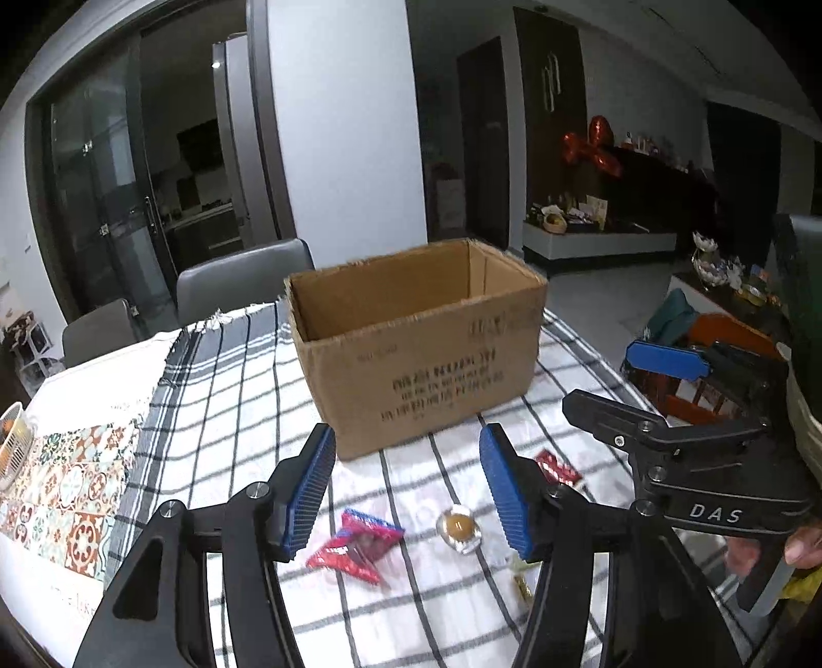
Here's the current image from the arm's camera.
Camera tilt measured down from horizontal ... 34°
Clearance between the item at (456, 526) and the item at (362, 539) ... 31 millimetres
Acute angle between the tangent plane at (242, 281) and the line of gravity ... 32°
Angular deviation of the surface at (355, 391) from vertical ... 2°
